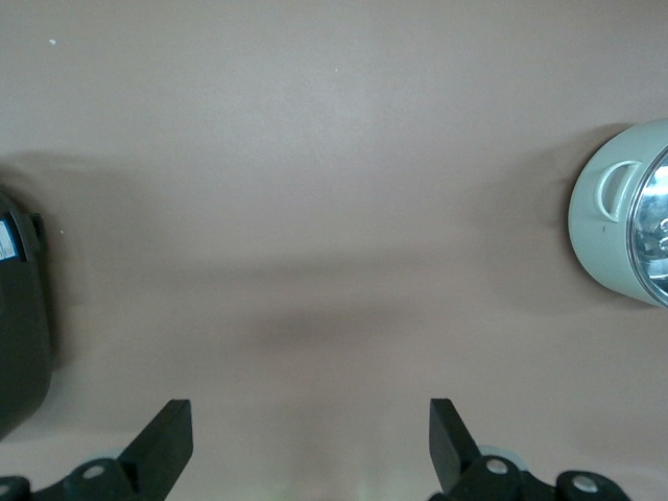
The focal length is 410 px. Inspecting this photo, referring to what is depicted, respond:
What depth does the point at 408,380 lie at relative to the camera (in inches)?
23.97

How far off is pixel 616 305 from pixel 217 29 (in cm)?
68.9

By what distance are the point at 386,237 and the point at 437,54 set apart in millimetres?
253

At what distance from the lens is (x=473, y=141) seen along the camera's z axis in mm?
559

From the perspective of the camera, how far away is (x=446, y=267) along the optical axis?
58.7 centimetres

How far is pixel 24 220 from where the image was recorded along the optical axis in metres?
0.517

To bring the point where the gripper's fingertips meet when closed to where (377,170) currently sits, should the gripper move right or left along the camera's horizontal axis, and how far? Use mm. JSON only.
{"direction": "right", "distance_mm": 66}

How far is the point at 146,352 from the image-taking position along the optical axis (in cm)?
58.6

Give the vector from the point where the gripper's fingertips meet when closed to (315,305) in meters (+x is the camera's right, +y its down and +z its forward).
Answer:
(-0.021, 0.010, 0.422)

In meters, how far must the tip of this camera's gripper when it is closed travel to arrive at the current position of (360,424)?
0.494

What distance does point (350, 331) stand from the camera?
594mm

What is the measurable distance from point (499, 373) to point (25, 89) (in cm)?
76.6

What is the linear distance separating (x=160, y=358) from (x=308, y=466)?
28.0cm

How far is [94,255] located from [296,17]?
0.422 metres

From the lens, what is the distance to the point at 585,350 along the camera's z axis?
2.023 ft

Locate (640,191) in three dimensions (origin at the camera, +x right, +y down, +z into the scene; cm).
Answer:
(34.1, -7.2, 45.1)

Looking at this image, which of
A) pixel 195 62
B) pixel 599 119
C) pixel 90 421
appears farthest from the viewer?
pixel 90 421

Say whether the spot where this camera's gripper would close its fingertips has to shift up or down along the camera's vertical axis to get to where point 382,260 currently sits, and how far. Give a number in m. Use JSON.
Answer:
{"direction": "up", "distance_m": 0.055}

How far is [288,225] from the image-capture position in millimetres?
566

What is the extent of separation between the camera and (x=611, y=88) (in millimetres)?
555

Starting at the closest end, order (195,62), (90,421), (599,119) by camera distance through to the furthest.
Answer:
(195,62)
(599,119)
(90,421)

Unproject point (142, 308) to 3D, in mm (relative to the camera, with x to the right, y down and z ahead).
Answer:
(-278, 76, 575)

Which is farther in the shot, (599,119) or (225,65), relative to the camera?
(599,119)

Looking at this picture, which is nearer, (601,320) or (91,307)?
(91,307)

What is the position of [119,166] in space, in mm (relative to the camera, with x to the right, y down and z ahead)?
(-293, -119, 541)

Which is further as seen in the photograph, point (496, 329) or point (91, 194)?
point (496, 329)

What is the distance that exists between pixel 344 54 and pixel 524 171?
11.66 inches
